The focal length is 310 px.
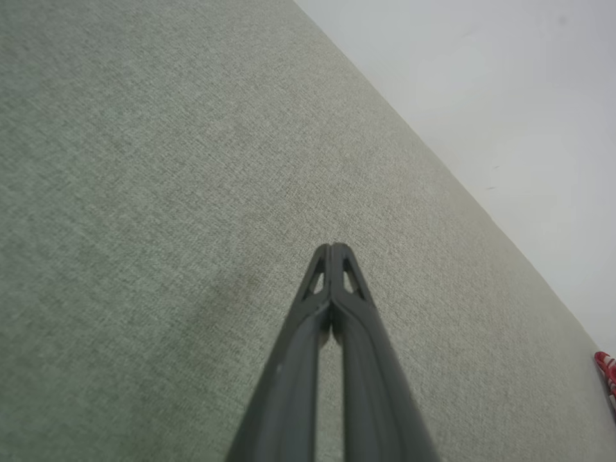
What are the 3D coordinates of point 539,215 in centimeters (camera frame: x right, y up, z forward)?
(47.2, 3.1, 59.9)

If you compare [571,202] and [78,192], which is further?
[571,202]

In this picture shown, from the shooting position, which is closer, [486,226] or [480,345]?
[480,345]

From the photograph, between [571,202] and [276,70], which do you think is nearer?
[276,70]

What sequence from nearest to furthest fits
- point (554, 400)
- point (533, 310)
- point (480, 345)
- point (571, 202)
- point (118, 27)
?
point (118, 27)
point (480, 345)
point (554, 400)
point (533, 310)
point (571, 202)

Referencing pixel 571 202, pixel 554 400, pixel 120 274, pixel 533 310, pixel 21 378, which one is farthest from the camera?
pixel 571 202

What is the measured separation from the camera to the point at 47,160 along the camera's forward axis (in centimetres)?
11.5

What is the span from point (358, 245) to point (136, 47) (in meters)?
0.16

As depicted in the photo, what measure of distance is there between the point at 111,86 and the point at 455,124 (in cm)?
56.0

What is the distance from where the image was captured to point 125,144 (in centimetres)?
13.4

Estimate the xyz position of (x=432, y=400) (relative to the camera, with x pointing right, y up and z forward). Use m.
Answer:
(0.072, -0.099, 0.169)

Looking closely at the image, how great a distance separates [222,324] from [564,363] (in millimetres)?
391

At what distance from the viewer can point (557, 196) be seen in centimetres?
56.7

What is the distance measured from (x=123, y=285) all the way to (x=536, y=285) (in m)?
0.47

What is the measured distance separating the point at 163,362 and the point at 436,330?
164mm

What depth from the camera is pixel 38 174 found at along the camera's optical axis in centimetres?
11.1

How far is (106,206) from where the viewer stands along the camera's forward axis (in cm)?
12.0

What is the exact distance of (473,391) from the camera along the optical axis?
194 mm

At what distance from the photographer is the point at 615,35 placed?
0.42 metres

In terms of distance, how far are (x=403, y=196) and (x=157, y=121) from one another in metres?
0.18

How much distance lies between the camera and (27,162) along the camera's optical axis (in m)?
0.11

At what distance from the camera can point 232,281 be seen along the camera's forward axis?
134mm

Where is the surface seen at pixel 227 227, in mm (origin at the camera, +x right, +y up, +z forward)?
(-37, 1, 143)
